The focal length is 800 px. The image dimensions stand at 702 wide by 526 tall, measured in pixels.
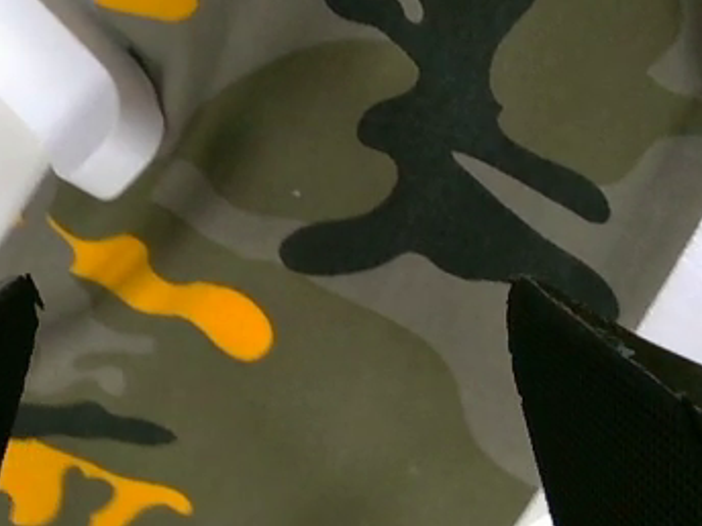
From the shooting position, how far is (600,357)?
11.1 cm

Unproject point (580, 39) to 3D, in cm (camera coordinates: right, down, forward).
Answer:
(5.9, -5.8, 20.7)

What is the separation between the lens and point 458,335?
0.234 meters

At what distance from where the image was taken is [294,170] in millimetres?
219

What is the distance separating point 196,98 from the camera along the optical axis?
214 millimetres

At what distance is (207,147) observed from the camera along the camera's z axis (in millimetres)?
218

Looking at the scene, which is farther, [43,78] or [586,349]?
[43,78]

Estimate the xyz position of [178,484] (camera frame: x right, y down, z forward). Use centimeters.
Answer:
(-5.4, 6.9, 25.5)

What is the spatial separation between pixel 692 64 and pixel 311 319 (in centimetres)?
12.3

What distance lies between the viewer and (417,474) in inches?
9.75

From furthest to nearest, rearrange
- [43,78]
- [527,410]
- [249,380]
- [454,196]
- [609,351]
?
[249,380]
[454,196]
[43,78]
[527,410]
[609,351]

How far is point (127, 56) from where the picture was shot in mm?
207

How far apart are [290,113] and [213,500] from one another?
0.410 ft

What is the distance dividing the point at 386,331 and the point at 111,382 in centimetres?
8.6

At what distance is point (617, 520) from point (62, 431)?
0.629 feet

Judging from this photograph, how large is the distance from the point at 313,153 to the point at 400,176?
25 millimetres

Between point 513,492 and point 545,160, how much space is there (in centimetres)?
10.0

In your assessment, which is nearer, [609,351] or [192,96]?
[609,351]

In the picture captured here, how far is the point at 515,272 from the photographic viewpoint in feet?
0.746

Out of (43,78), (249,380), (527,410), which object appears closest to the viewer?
(527,410)

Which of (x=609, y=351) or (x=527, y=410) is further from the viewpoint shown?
(x=527, y=410)

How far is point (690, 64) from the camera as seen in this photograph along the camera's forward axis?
207 mm

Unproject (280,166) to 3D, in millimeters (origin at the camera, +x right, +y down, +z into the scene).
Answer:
(-20, -27, 218)
